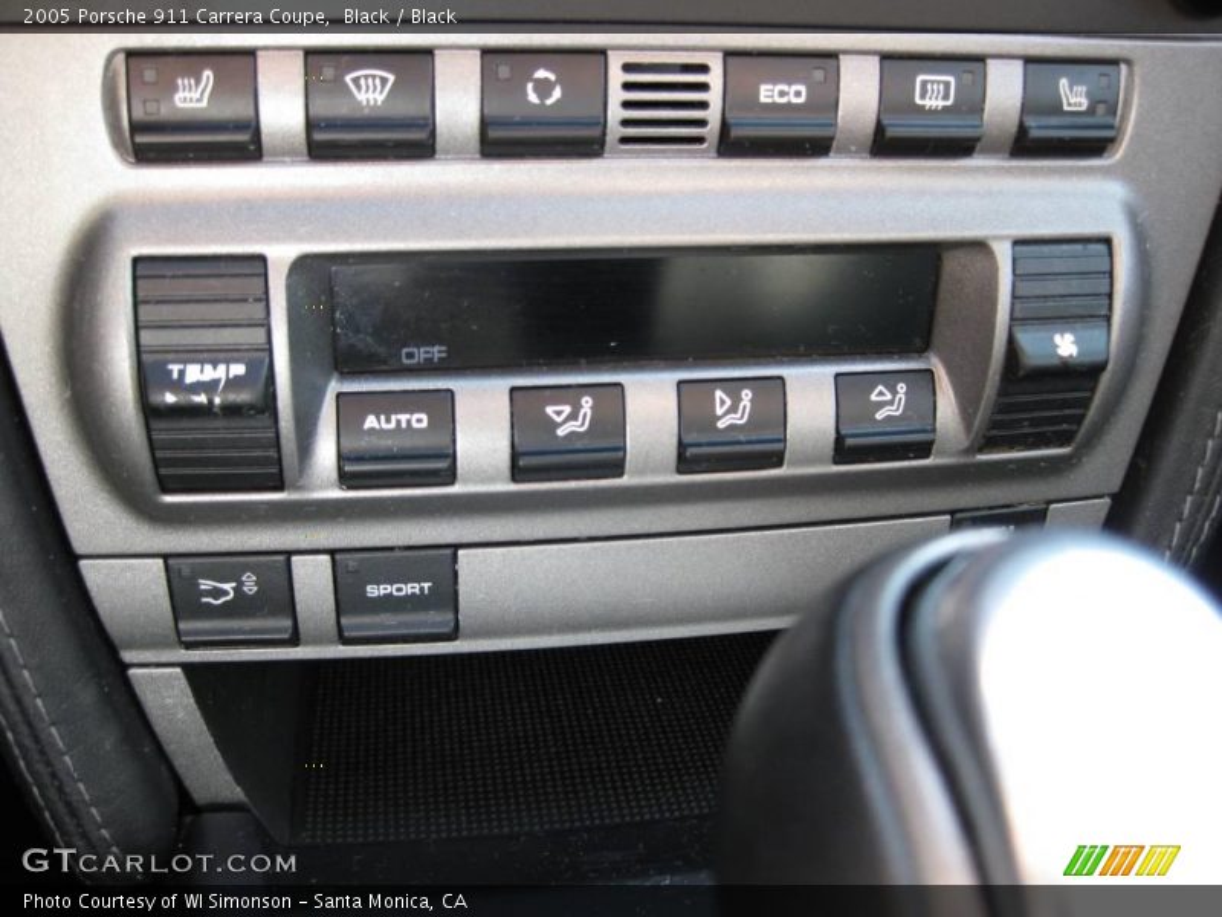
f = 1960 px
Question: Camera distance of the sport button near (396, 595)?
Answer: 15.4 in

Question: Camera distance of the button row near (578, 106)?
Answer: 14.0 in

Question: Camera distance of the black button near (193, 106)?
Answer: 13.7 in

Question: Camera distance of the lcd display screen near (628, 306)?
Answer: 14.8 in

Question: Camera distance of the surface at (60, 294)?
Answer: 14.1 in

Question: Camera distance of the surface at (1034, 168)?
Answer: 15.0 in

